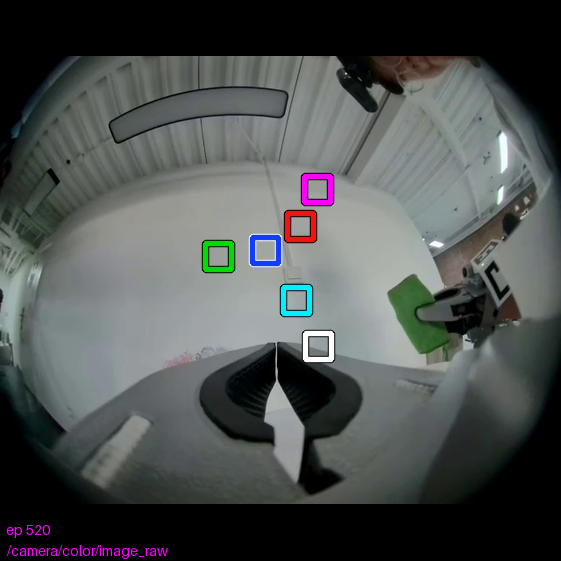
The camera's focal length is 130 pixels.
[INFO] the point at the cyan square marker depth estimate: 603 millimeters
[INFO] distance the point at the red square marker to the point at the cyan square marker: 464 millimeters
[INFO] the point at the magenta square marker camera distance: 996 millimeters
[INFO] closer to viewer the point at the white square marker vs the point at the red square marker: the point at the white square marker
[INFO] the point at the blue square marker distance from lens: 673 millimeters
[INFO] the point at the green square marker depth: 619 millimeters
